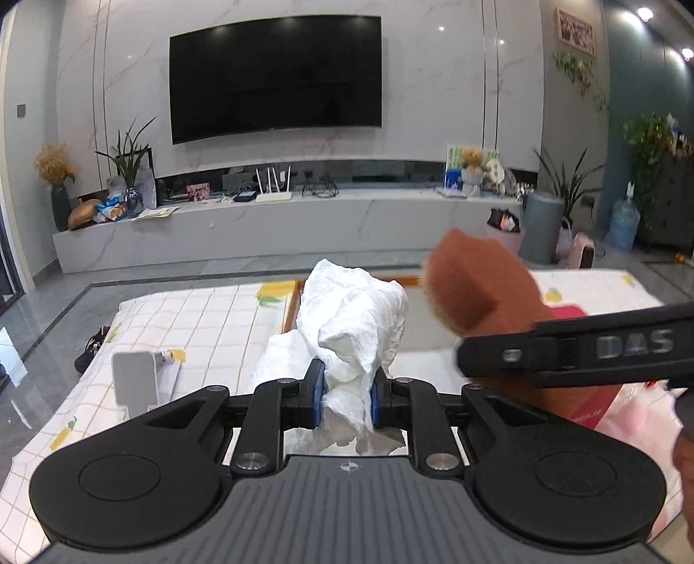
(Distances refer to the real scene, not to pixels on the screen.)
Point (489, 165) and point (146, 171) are 206.9 cm apart.
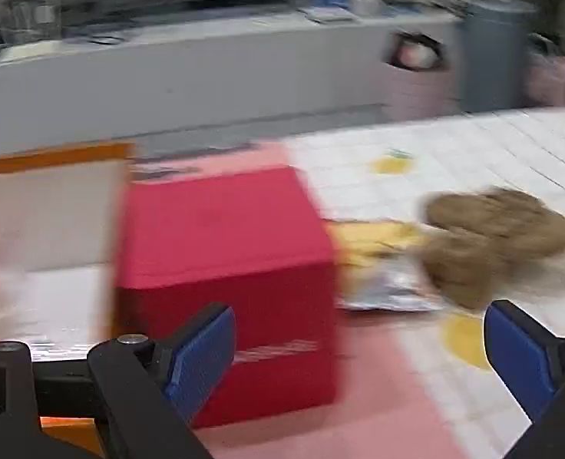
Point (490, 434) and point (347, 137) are 44.6 cm apart.
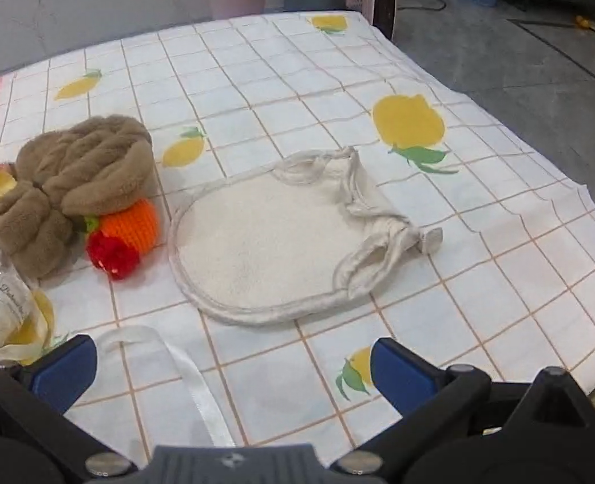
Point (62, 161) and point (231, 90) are 19.4 cm apart.
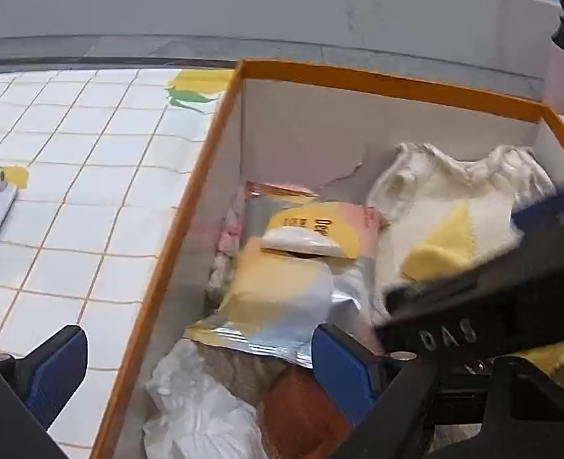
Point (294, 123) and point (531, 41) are 157.4 cm apart.
